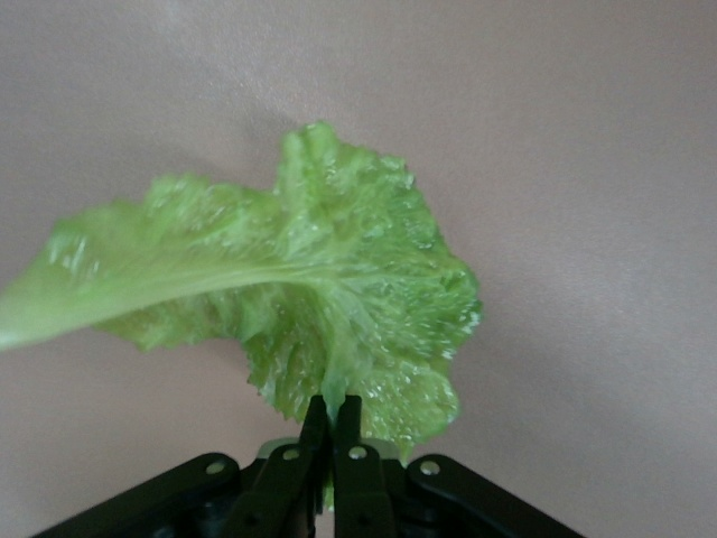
**Depth of the spot at (497, 116) from the viewer?**
181 mm.

**So how far away from us is the spot at (42, 108) in this picture?**
180 mm.

**Where in the image do you see the lettuce, and how far from the camera (in mm)? Write "skip" for anything that's not in the picture.**
(303, 291), 156 mm

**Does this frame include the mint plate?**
No.

